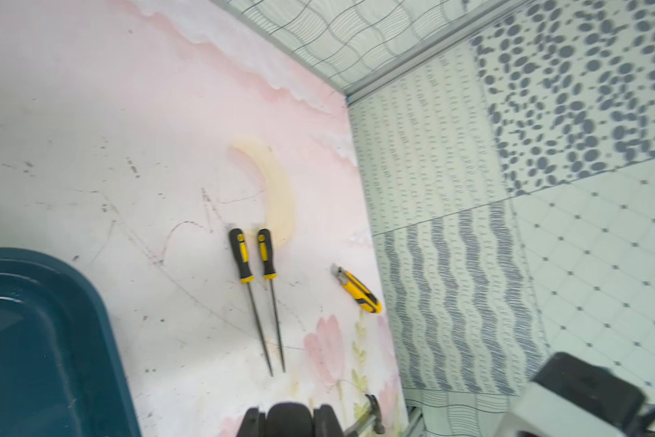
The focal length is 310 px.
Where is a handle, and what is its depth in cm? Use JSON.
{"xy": [237, 239], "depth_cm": 36.4}
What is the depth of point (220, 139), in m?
0.396
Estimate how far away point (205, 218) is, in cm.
35.5
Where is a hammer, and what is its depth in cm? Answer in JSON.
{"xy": [371, 417], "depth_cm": 53.0}
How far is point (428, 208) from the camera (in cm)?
69.5
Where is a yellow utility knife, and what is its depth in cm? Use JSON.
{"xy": [356, 288], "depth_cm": 56.3}
